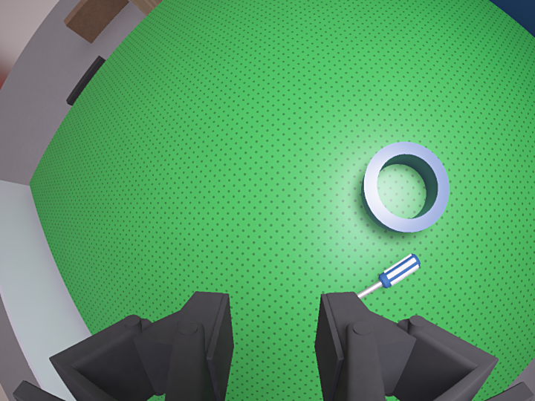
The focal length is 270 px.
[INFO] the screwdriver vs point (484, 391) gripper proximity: screwdriver
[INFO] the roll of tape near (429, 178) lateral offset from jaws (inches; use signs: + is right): 7.7
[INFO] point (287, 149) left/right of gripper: right
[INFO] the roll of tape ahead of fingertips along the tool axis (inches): 8.9
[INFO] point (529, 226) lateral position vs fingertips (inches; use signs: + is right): 14.9
